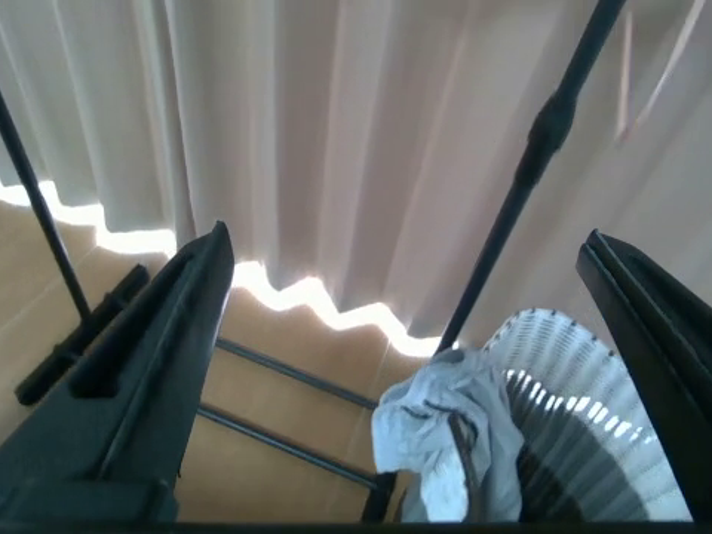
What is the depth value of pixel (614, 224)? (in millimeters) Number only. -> 817
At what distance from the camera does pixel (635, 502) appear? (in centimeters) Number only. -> 62.9
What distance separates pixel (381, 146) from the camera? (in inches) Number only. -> 31.2
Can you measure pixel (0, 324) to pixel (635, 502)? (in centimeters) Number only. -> 112.3
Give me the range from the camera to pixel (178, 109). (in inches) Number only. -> 32.6
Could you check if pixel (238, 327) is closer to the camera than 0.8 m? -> Nope
